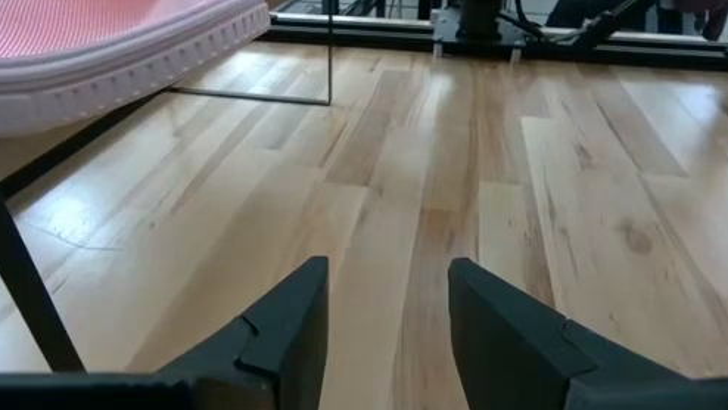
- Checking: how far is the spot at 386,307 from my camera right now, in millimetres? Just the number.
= 280
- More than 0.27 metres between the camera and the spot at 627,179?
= yes
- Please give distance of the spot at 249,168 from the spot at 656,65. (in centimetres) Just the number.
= 57.4
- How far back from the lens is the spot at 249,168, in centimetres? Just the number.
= 40.9
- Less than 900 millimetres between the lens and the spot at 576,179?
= yes
